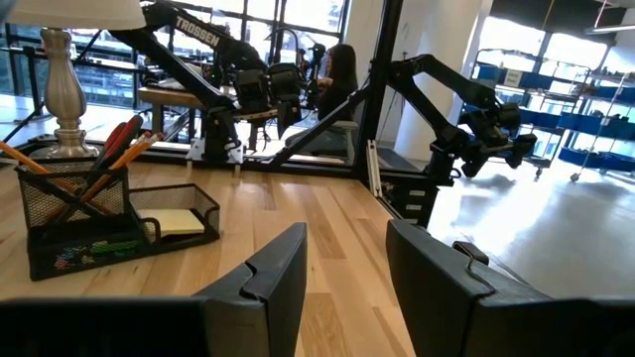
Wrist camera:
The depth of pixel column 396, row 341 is 13.1in.
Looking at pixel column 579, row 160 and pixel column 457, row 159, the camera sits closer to pixel column 457, row 159.
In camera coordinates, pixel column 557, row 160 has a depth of 164.2in.
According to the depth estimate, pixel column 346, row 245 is 20.0in from the camera.
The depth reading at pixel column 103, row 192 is 15.7in.
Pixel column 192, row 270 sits 15.4in from the camera.
